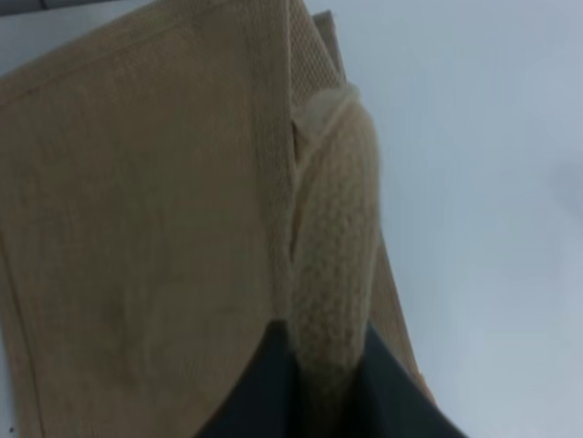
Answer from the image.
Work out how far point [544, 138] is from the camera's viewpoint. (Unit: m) 0.357 meters
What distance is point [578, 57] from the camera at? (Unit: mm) 365 millimeters
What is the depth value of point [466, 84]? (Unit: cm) 35.0 centimeters
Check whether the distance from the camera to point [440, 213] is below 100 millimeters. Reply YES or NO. NO
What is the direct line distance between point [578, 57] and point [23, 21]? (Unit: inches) 12.9 inches
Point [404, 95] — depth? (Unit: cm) 34.2 centimeters
